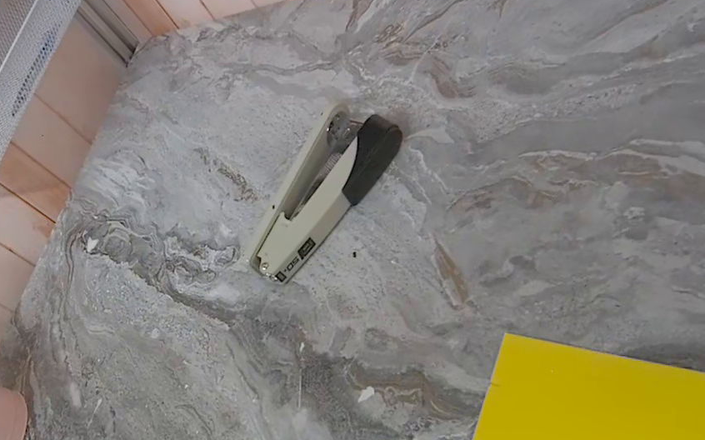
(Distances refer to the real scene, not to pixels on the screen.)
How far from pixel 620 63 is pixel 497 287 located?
0.520ft

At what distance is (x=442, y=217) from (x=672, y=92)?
0.139 m

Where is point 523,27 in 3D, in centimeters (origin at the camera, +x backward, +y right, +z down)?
(-50.3, 11.4, -13.1)

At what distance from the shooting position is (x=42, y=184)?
0.715 meters

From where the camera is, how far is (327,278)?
18.05 inches

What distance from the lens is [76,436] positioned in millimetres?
481

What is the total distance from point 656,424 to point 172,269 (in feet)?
1.242

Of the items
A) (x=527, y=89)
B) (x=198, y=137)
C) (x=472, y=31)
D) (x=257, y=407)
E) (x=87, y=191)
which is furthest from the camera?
(x=87, y=191)

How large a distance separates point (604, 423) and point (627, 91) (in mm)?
202

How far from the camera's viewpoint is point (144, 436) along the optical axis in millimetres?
450

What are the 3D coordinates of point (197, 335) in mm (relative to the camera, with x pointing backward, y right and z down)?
(-482, -135, 96)

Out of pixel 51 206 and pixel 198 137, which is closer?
pixel 198 137

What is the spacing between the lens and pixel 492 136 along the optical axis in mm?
465

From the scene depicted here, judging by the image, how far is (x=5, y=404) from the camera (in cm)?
50.0

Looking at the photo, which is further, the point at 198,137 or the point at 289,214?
the point at 198,137

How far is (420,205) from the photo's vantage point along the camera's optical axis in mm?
460

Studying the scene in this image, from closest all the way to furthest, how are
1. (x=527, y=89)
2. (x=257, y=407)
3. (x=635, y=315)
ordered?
(x=635, y=315), (x=257, y=407), (x=527, y=89)

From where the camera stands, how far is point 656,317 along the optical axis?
0.368 m

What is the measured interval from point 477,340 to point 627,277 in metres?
0.081

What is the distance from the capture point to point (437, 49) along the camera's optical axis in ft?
1.737

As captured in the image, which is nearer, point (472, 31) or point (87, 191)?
point (472, 31)

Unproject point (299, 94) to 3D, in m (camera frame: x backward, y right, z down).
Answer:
(-0.577, -0.057, -0.114)

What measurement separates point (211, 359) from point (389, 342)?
15.2cm
